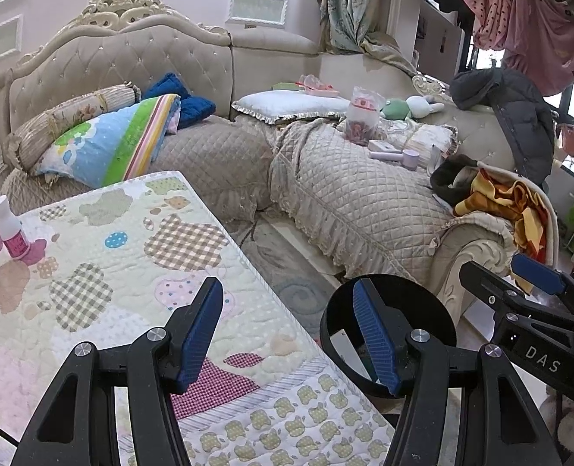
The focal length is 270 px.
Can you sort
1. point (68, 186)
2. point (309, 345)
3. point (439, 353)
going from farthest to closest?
point (68, 186) > point (309, 345) > point (439, 353)

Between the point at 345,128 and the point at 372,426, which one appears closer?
the point at 372,426

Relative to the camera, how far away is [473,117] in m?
0.984

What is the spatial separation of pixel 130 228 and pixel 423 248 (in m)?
0.720

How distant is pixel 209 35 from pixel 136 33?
47.5 cm

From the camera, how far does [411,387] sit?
0.064 m

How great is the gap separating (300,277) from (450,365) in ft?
3.203

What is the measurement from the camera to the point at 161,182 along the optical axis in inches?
20.46

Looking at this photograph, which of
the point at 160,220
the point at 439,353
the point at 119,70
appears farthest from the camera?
the point at 119,70

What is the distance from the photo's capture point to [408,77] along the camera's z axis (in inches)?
51.01

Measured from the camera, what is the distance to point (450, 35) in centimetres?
196.9

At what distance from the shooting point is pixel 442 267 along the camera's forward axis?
0.669m

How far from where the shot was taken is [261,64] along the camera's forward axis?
1563mm

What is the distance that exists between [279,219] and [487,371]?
4.198 ft

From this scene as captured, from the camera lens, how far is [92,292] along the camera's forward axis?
11.05 inches

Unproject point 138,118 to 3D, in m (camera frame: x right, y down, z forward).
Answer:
(-0.602, -0.455, 0.879)

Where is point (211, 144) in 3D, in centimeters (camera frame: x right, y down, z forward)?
(-32.1, -37.7, 106.1)

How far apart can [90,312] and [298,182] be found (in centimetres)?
97.9

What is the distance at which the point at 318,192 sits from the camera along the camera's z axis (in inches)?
40.56

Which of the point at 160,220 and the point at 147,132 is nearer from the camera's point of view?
the point at 160,220

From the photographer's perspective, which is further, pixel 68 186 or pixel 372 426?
pixel 68 186

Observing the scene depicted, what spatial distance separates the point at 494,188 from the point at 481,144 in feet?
1.971

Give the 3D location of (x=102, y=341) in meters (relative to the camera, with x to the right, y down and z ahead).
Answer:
(-0.211, 0.128, 0.233)
